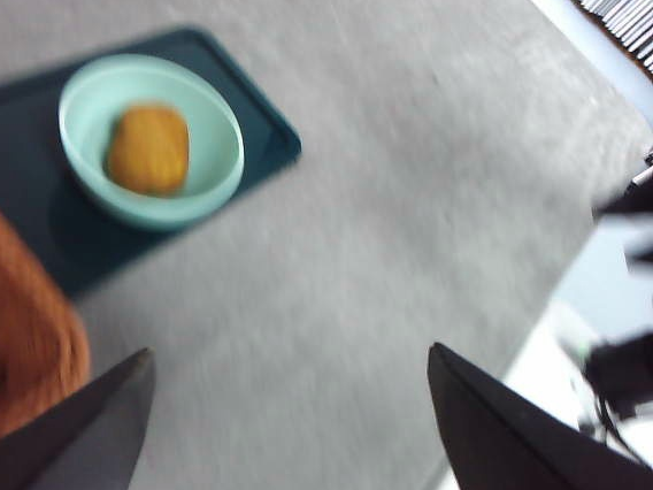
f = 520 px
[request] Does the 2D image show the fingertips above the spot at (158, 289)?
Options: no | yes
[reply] no
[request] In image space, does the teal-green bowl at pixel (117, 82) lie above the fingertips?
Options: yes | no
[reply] yes
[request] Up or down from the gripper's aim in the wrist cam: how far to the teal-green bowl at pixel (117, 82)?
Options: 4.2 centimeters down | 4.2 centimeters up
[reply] 4.2 centimeters up
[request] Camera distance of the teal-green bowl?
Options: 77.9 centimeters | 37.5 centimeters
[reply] 37.5 centimeters
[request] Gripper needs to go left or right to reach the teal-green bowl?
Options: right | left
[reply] left
